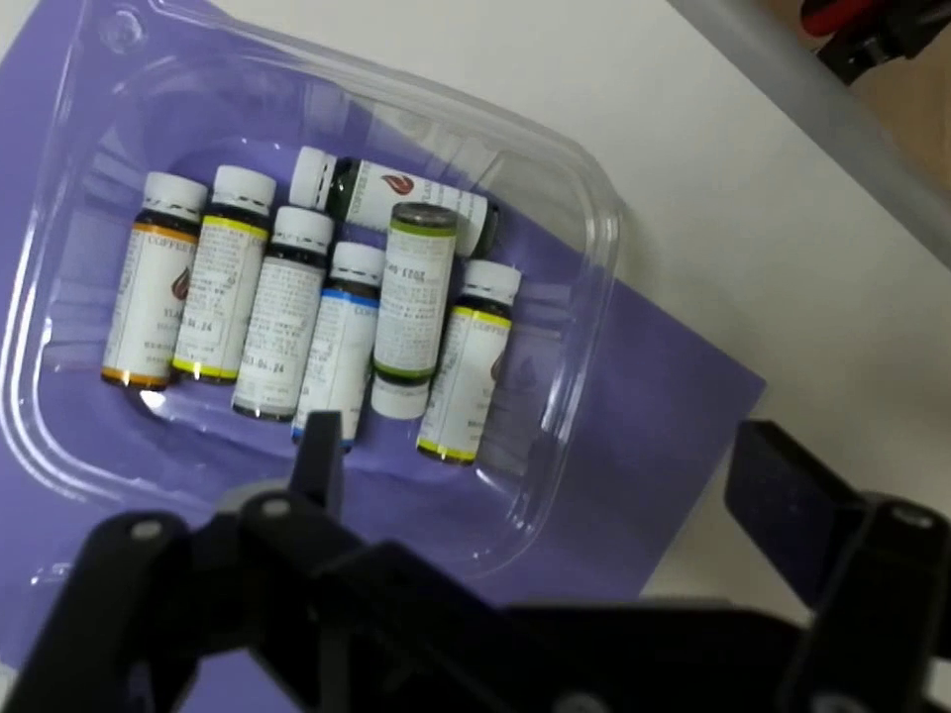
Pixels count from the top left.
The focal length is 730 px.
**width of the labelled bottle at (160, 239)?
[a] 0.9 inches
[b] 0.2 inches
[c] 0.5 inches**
a

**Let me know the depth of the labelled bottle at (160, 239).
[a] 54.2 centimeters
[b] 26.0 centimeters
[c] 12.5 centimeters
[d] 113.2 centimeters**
b

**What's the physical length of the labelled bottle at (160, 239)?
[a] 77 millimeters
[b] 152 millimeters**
a

